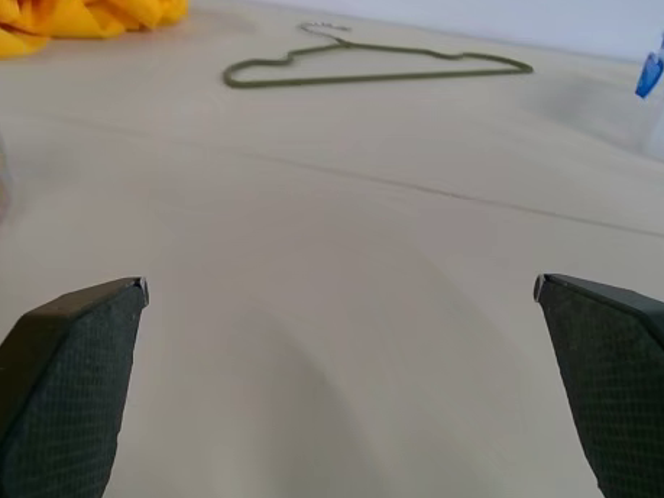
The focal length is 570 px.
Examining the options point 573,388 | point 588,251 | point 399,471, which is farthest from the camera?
point 588,251

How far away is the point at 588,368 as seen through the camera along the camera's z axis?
0.087 m

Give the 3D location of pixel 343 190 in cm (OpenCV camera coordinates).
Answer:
(0.6, -2.9, 29.0)

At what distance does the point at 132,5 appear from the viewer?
18.50 inches

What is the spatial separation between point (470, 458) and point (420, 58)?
1.482 feet

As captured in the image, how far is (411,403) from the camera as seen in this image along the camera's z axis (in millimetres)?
165

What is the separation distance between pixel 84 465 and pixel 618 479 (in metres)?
0.072

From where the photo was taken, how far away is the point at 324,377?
0.174 metres

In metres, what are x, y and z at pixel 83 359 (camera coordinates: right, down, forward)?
(-0.033, 0.015, 0.074)

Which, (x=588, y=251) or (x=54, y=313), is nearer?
(x=54, y=313)

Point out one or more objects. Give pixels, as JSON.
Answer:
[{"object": "thin wire hanger", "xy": [369, 64]}]

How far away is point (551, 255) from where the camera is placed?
0.826ft

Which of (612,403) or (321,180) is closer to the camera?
(612,403)

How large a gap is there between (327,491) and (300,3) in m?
0.610

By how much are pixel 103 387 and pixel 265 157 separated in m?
0.243

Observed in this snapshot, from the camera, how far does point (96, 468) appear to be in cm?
7.6

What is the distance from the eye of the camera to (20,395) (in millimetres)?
61

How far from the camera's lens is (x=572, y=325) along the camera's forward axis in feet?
0.307
